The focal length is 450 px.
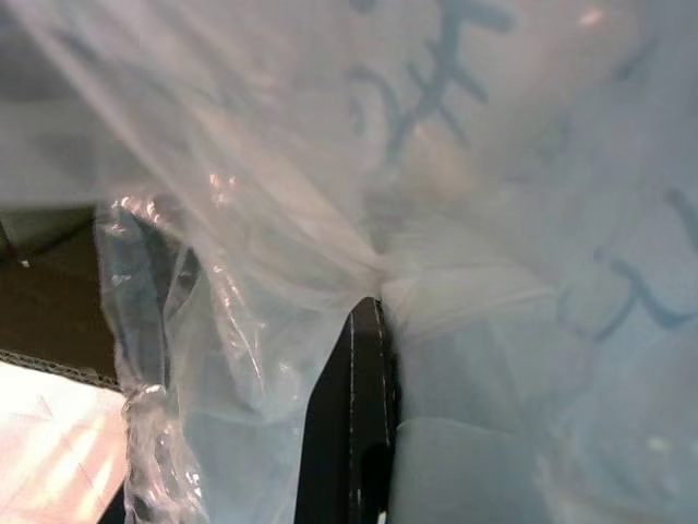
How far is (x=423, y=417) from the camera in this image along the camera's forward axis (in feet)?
0.244

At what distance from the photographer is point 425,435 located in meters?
0.072

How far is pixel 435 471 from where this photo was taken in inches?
2.63

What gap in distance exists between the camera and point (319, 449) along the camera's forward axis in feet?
0.227

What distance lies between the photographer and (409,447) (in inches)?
2.76

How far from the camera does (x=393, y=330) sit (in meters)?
0.090

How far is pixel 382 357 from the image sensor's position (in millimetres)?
81

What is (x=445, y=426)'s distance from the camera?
73mm
